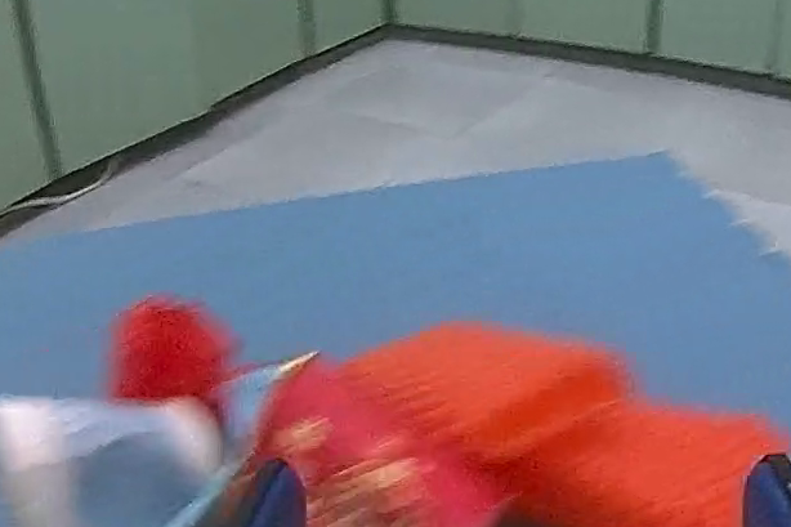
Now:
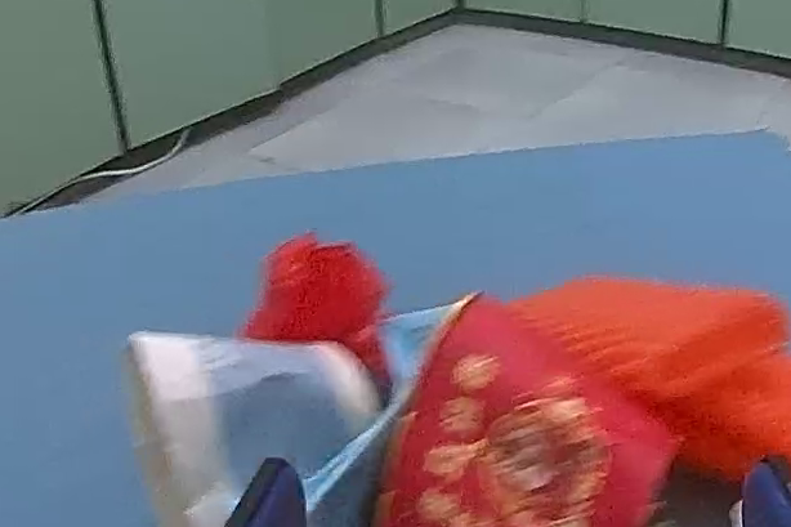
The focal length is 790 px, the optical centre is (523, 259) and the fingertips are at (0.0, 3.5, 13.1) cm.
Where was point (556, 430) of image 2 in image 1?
[383, 492]
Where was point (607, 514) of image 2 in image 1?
out of view
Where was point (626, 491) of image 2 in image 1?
out of view
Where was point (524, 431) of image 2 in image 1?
[353, 492]
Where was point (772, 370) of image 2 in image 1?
[616, 423]
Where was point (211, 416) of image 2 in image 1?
[65, 480]
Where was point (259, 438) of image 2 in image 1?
[112, 501]
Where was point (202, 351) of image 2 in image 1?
[58, 414]
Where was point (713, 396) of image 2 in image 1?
[549, 453]
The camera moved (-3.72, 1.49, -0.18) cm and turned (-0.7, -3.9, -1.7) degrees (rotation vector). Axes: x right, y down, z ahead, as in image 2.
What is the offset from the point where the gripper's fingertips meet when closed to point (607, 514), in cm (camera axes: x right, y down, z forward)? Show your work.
Match in image 1: out of view, so can't triangulate
Estimated depth ~ 20.4 cm
Right of the camera ~ 2.2 cm
Down from the camera ~ 6.9 cm
Offset = (right, down, depth) - fingertips = (2.2, 6.9, 20.4) - (0.0, 3.5, 13.1) = (2.2, 3.4, 7.3) cm
Between the fingers? no
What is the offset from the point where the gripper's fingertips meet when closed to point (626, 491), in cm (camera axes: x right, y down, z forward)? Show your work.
Match in image 1: out of view, so can't triangulate
Estimated depth ~ 20.4 cm
Right of the camera ~ 2.8 cm
Down from the camera ~ 6.2 cm
Offset = (right, down, depth) - fingertips = (2.8, 6.2, 20.4) - (0.0, 3.5, 13.1) = (2.8, 2.7, 7.3) cm
Between the fingers? no
